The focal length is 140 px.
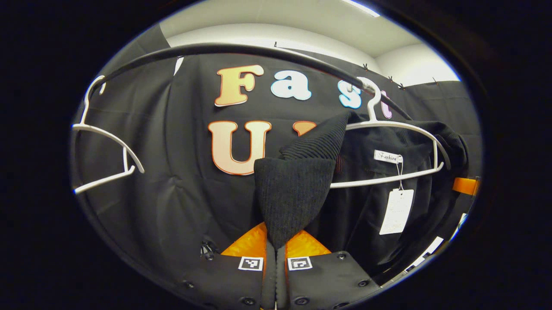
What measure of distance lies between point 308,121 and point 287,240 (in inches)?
28.42

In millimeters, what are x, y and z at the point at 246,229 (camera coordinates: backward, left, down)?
(-787, 188, 545)

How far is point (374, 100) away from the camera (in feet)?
0.559

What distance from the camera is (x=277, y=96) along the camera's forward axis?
723mm

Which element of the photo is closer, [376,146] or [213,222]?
[376,146]

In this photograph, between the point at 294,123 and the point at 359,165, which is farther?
the point at 294,123

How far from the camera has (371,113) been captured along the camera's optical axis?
0.550 feet

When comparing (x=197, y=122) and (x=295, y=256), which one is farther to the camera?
(x=197, y=122)

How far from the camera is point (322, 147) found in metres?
0.138

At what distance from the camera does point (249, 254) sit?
71 millimetres

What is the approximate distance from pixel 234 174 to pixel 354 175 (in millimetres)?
649

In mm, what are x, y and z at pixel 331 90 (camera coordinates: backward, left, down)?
(-748, -366, -495)

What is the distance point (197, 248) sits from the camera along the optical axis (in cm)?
64.2

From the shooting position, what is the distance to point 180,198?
2.086ft

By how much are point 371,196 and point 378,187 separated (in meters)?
0.020

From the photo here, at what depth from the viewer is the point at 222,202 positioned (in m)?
0.739

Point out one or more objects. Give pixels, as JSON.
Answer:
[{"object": "white hanger", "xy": [374, 123]}, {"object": "white tag", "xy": [397, 210]}, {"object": "black rail", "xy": [242, 49]}]

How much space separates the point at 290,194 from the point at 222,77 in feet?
2.838
